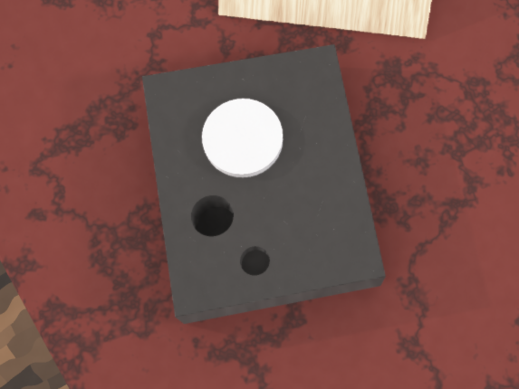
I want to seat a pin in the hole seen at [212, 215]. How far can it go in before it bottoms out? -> ~30 mm
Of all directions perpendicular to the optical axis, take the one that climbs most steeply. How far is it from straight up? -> ~74°
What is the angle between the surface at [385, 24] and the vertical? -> ~44°
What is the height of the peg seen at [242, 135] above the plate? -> ~8 mm
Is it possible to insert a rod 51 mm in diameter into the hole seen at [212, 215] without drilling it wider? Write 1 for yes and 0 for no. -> 0
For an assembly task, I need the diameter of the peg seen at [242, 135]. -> ~53 mm
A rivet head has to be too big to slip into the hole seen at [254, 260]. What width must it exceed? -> ~19 mm
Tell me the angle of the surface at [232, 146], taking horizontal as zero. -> ~0°
